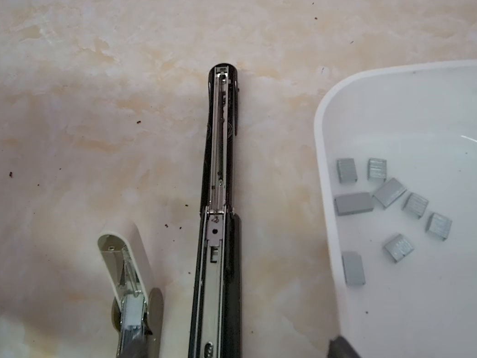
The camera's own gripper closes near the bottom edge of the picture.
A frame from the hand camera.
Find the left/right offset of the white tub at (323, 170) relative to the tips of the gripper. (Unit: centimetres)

right 6 cm

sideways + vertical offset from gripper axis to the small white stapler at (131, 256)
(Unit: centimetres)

left 6 cm, then down 4 cm

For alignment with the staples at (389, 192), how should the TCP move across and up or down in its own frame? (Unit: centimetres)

right 12 cm, then down 3 cm

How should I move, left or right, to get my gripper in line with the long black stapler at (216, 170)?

left

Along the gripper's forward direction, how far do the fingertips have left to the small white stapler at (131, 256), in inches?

3 in

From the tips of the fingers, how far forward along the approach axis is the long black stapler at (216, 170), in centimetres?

16 cm

